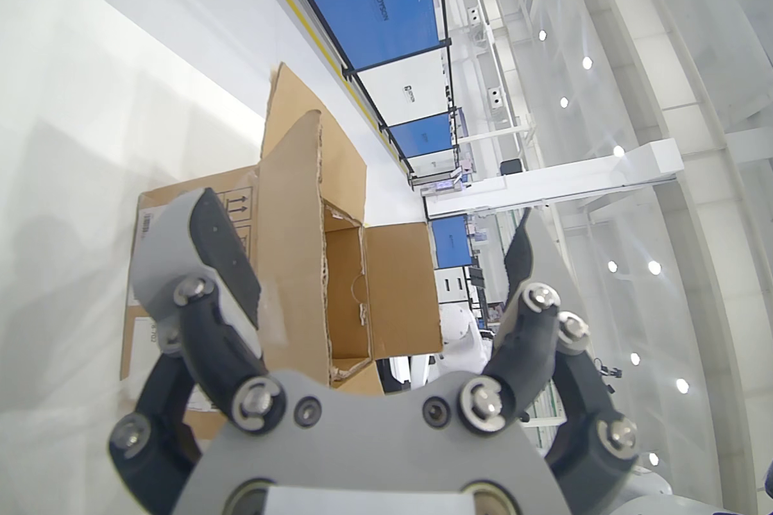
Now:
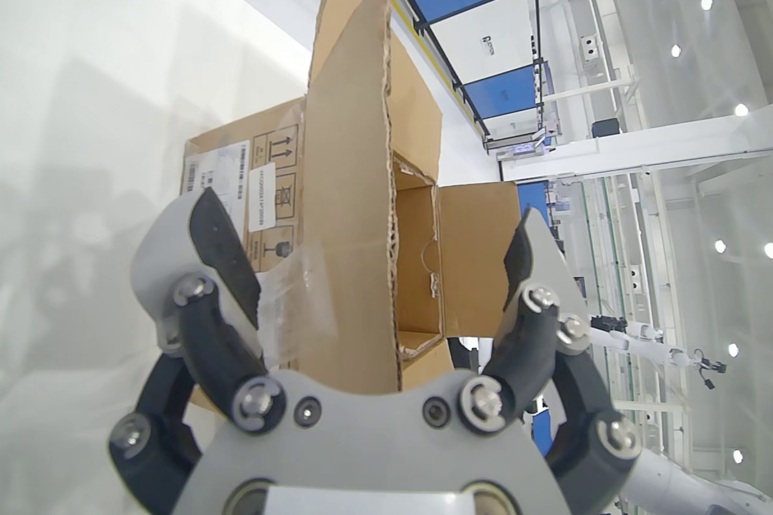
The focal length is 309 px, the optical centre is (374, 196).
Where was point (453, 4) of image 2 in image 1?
[378, 56]
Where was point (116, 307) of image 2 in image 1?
[72, 351]
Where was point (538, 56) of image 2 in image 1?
[452, 104]
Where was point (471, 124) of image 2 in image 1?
[397, 162]
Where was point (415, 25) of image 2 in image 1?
[343, 72]
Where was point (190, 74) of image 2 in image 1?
[144, 133]
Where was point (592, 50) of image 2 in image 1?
[497, 100]
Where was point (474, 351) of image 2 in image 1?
[406, 382]
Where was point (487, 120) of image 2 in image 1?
[411, 159]
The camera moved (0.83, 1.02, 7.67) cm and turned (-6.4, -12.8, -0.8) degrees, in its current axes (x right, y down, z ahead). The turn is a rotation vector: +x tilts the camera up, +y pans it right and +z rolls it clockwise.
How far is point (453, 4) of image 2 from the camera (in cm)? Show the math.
Same point in image 1: (378, 56)
Lens distortion: small
With the camera's turn undone = (378, 56) rotated by (6.4, 12.8, 0.8) degrees = (453, 7)
Shift in y = 7 - 4 = 3 px, too small to triangulate
Estimated depth: about 274.1 cm
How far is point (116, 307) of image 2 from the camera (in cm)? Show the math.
Same point in image 1: (72, 351)
Lens distortion: too large to triangulate
Estimated depth: about 24.0 cm
